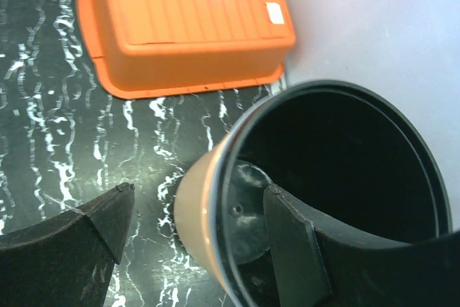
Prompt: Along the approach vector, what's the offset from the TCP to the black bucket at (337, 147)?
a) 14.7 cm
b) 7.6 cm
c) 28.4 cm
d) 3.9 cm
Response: a

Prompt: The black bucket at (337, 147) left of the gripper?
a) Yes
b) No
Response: b

